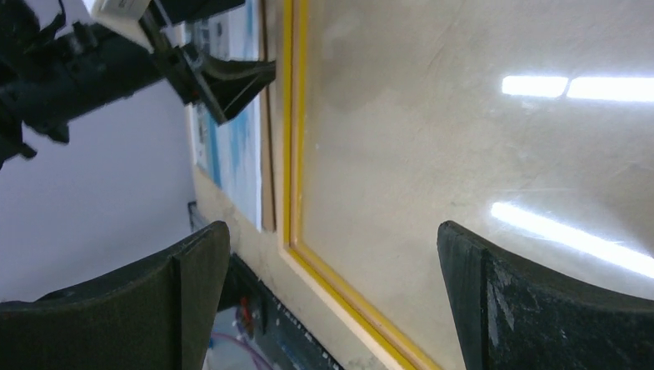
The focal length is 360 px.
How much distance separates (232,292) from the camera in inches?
22.78

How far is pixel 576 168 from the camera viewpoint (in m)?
0.160

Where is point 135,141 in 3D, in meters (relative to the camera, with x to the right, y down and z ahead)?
(-0.376, -0.085, 0.718)

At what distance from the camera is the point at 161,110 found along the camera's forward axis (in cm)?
72.6

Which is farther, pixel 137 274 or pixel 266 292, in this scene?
pixel 266 292

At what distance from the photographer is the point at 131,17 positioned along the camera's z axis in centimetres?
22.5

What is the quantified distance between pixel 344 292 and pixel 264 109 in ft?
0.713

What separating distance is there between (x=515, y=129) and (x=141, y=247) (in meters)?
0.803

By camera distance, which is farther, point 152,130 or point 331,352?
point 152,130

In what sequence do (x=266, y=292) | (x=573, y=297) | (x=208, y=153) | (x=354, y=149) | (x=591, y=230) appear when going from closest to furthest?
(x=573, y=297) → (x=591, y=230) → (x=354, y=149) → (x=266, y=292) → (x=208, y=153)

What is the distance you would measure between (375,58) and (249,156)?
264mm

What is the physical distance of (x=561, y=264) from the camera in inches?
6.83

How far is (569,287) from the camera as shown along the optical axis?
0.078 m

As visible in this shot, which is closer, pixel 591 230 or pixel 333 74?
pixel 591 230

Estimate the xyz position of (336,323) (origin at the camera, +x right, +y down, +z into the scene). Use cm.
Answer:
(1.0, 14.5, 37.5)

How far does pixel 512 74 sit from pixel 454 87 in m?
0.035

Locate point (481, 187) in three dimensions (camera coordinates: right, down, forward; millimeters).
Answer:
(88, 1, 203)

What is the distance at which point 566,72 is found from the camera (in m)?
0.157

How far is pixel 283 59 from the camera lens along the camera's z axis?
0.345 metres

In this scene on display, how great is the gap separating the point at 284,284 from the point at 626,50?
1.350ft

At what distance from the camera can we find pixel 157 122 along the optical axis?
72.9 centimetres

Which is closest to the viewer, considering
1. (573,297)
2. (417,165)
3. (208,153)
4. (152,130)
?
(573,297)

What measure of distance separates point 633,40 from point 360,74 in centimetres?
16.6
